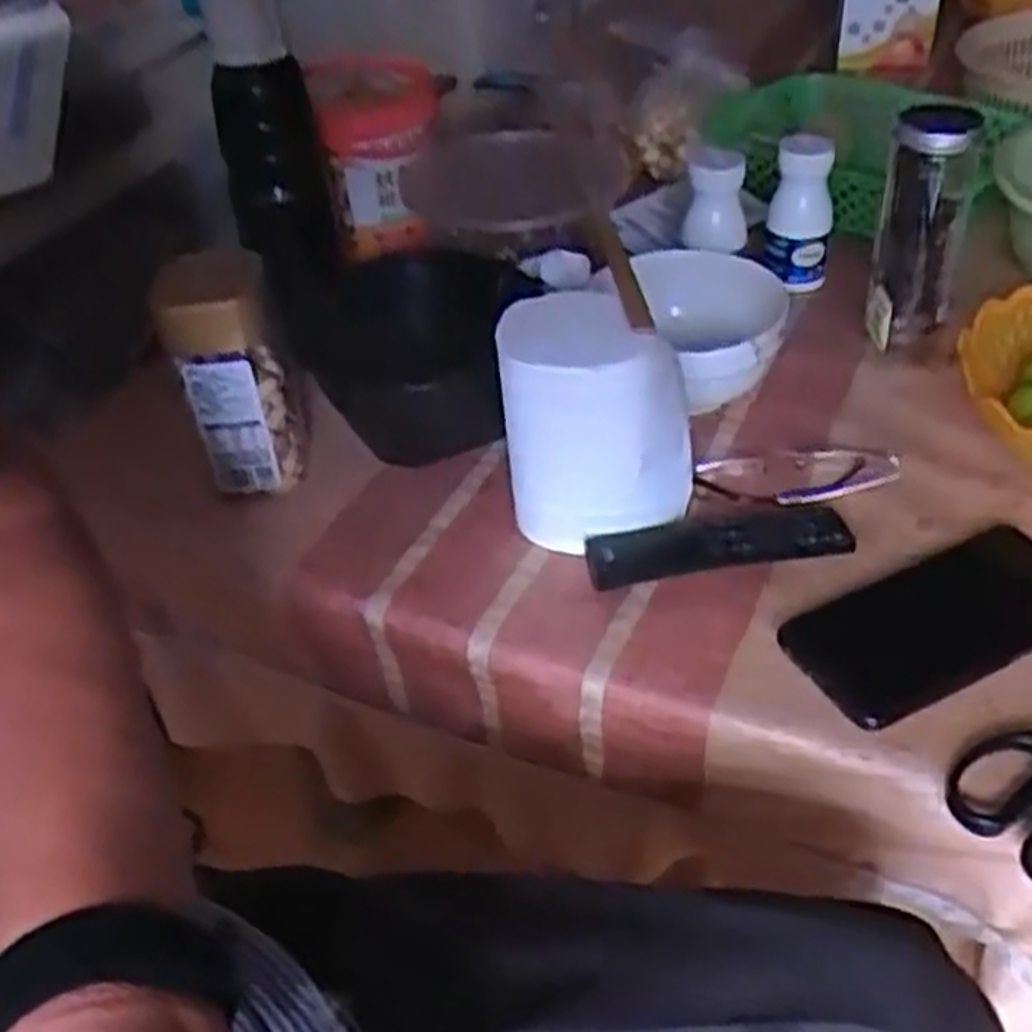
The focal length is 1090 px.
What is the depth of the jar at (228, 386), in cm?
66.9
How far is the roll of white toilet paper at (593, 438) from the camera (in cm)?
62.1
